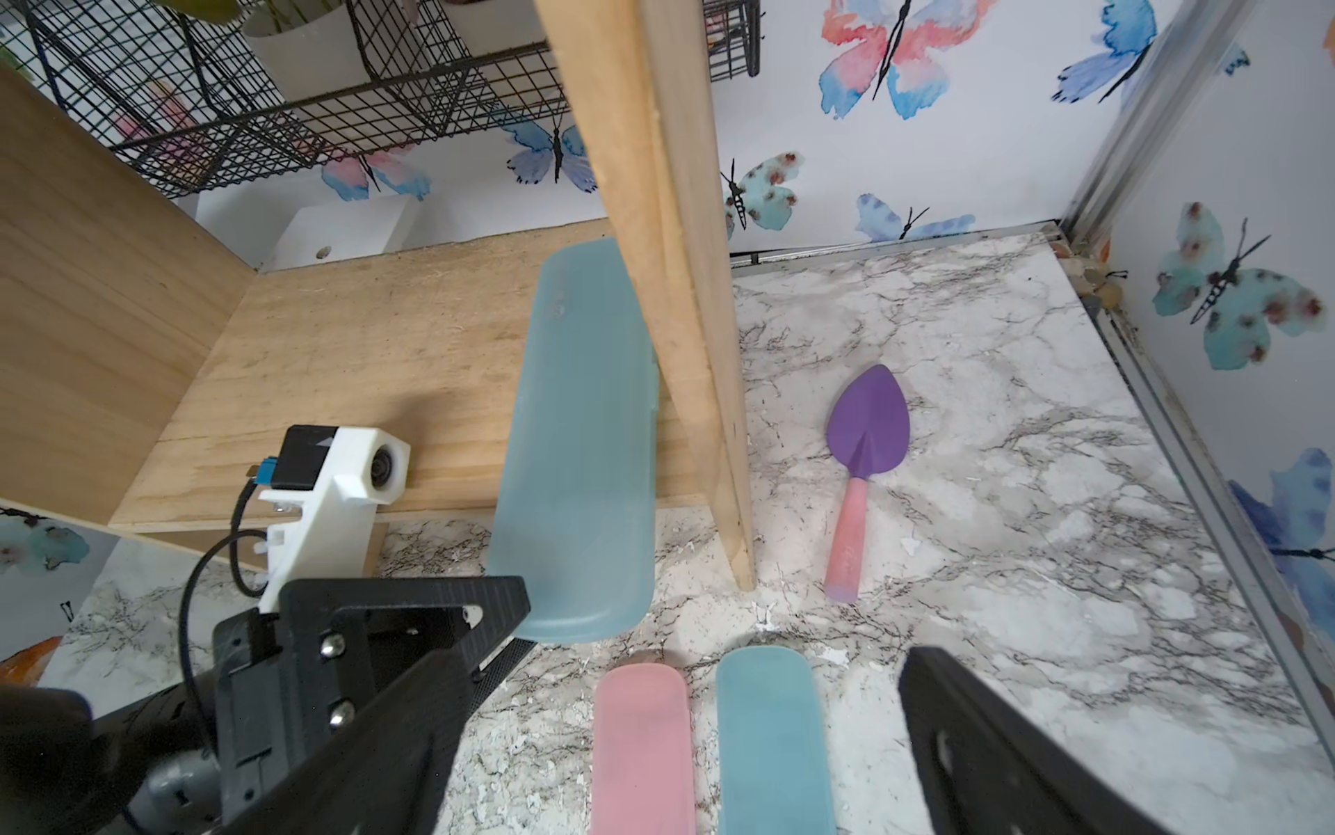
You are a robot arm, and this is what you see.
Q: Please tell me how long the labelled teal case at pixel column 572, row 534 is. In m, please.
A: About 0.213 m.
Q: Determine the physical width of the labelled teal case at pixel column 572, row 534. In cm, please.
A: About 7.3 cm.
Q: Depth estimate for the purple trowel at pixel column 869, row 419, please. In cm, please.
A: About 44.9 cm.
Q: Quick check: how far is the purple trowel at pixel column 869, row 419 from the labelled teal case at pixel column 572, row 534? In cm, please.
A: About 34.4 cm.
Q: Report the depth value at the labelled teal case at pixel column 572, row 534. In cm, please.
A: About 20.0 cm.
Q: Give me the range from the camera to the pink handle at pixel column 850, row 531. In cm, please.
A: About 38.4 cm.
